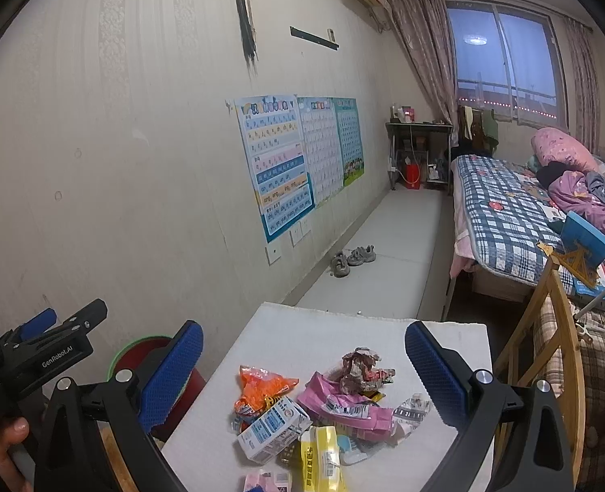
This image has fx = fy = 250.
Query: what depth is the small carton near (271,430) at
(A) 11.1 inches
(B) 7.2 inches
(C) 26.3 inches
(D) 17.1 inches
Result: A
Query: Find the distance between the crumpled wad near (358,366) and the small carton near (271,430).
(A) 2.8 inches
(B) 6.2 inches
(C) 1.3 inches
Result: B
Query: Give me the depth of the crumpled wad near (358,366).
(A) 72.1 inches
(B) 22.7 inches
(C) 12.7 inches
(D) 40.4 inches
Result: C
